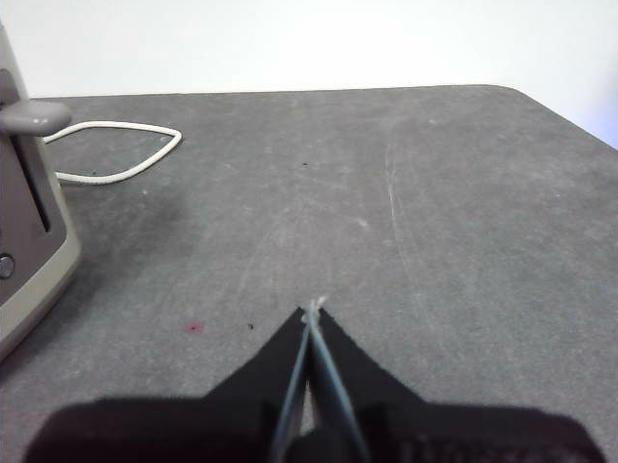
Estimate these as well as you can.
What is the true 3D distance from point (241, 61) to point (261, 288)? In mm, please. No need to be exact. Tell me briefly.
Approximately 494 mm.
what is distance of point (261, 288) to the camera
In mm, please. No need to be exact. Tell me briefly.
Somewhere near 320 mm.
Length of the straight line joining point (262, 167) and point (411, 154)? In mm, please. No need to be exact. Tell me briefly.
Roughly 175 mm.
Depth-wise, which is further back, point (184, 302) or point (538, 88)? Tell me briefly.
point (538, 88)
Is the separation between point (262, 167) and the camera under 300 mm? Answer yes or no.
No.
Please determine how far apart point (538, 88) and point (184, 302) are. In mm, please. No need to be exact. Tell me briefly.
717 mm
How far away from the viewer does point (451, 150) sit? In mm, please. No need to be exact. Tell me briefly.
I'd estimate 524 mm.
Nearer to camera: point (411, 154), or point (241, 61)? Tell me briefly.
point (411, 154)
